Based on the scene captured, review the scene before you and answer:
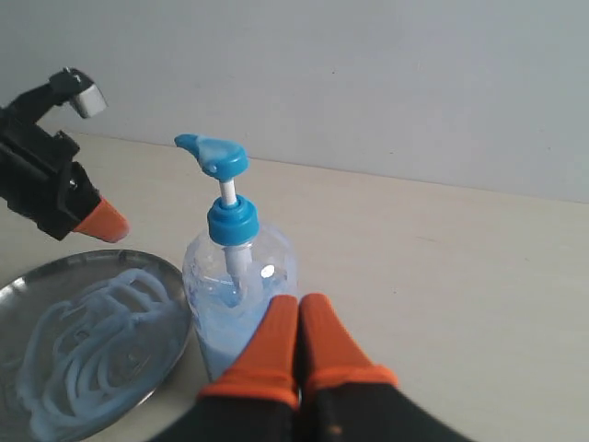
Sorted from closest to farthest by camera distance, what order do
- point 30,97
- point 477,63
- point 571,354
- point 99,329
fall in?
point 30,97 < point 571,354 < point 99,329 < point 477,63

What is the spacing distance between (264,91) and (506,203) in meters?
0.394

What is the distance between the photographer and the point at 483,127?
2.031ft

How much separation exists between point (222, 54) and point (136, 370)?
0.464m

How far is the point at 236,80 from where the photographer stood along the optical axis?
2.351 feet

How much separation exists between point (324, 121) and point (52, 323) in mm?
455

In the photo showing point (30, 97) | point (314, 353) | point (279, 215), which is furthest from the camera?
point (279, 215)

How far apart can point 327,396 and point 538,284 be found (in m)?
0.530

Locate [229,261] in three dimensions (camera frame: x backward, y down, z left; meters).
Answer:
(-0.319, 0.041, 0.045)

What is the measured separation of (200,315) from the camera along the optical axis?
1.103 feet

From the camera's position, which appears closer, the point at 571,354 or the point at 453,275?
the point at 571,354

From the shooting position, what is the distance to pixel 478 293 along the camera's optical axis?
0.519m

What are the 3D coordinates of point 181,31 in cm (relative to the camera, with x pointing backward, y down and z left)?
(-70.0, -26.3, 17.1)

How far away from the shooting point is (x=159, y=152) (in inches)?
33.15

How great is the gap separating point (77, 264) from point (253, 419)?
0.591 metres

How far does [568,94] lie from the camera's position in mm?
557

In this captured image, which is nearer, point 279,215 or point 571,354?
point 571,354

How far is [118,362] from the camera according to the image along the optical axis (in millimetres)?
474

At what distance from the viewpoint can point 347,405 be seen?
0.229 ft

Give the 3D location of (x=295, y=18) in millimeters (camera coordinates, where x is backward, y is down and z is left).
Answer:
(-623, -252, -4)

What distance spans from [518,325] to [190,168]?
54.9 centimetres

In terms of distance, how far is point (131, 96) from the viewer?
2.685 ft
